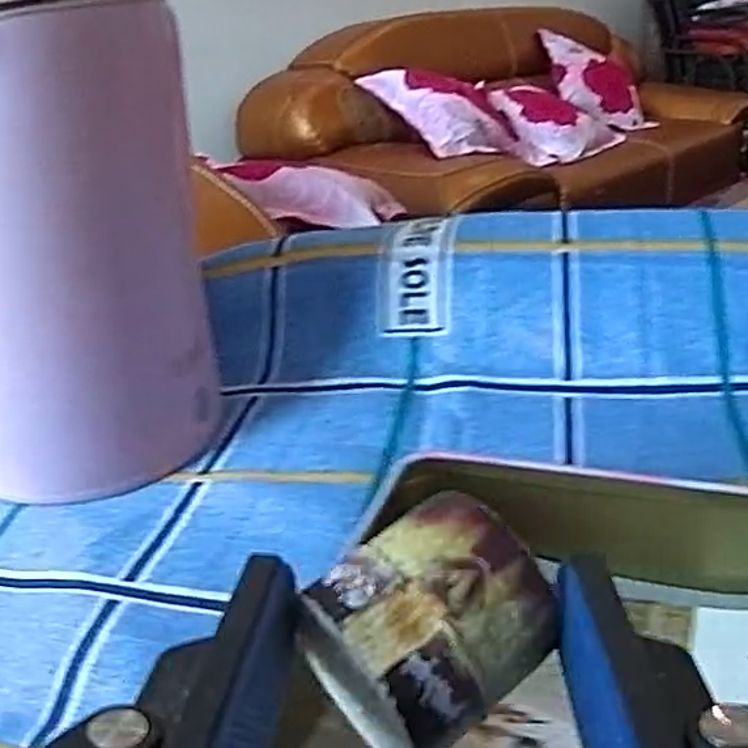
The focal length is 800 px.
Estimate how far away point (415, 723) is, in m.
0.098
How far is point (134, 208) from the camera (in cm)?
30.3
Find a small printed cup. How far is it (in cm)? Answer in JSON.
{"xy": [434, 615], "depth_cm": 10.4}
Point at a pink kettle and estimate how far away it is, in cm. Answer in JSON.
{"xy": [42, 90], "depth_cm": 25.7}
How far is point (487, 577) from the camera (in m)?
0.108
